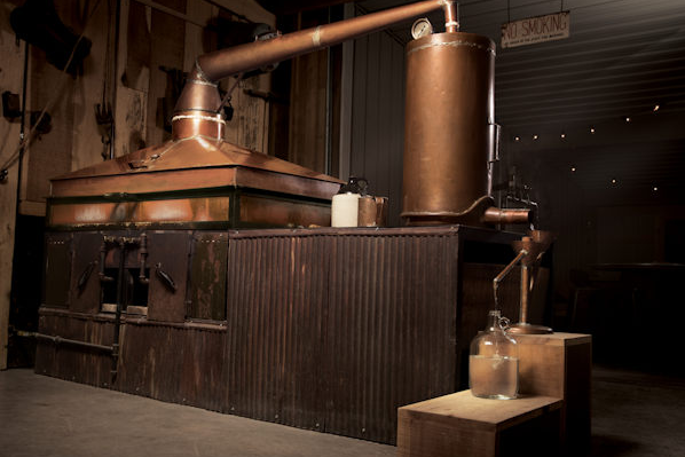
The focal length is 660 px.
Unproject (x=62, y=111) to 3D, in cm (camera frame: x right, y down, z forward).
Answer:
(-212, -88, 497)

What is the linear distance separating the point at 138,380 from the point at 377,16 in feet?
8.24

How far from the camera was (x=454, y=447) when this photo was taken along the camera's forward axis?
2.28 m

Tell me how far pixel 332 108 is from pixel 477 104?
3658 mm

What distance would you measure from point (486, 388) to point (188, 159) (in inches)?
87.4

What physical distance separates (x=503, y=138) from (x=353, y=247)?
35.7ft

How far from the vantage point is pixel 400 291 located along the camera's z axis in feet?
9.79

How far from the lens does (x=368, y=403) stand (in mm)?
3018

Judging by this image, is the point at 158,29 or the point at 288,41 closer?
the point at 288,41

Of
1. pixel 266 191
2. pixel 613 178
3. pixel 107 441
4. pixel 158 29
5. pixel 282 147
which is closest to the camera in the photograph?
pixel 107 441

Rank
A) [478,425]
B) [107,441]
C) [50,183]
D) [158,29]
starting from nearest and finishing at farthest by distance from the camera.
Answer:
[478,425], [107,441], [50,183], [158,29]

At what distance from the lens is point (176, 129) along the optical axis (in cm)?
435

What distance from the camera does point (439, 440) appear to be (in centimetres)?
231

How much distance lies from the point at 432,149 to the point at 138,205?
6.28 ft

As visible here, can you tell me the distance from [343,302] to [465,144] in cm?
96

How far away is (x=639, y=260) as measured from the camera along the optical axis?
64.6 feet

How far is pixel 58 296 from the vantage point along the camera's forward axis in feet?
14.4

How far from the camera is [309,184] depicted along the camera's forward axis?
13.3ft

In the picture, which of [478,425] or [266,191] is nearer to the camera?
[478,425]

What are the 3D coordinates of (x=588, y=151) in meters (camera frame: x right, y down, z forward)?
(5.97, -1.87, 16.24)

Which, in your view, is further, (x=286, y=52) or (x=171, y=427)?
(x=286, y=52)

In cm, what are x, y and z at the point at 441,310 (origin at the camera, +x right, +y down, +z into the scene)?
(42, 35, 285)

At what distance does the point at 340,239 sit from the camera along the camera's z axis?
3.18 meters
